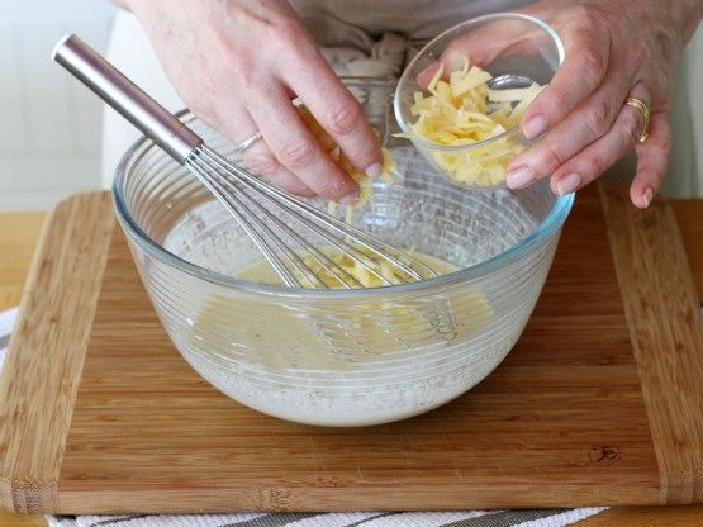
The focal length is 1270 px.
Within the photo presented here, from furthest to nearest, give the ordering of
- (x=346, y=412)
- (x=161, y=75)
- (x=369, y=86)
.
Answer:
(x=161, y=75), (x=369, y=86), (x=346, y=412)

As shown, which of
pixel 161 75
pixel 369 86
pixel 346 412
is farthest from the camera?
pixel 161 75

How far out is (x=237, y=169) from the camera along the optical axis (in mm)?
930

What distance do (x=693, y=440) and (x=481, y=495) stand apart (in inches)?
6.5

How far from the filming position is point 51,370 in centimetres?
102

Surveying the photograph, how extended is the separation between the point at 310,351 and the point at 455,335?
100 millimetres

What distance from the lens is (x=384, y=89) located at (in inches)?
42.8

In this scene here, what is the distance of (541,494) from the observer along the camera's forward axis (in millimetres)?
900

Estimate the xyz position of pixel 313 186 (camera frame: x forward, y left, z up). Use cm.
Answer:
(93, 3, 6)

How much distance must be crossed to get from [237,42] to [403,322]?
24cm

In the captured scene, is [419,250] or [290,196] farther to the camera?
[419,250]

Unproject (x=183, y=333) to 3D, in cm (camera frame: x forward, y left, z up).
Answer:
(92, 12, -5)

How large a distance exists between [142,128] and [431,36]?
1.43 feet

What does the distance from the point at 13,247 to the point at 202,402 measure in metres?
0.34

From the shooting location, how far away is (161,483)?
90cm

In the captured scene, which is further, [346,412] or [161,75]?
[161,75]

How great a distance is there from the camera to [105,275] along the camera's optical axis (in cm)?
114

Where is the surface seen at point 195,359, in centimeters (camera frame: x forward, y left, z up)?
(93, 11, -7)

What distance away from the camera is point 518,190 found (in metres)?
1.04

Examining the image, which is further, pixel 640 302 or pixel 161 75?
pixel 161 75

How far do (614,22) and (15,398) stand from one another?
0.56m

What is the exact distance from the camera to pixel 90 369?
1.02 meters

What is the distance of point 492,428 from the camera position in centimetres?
95
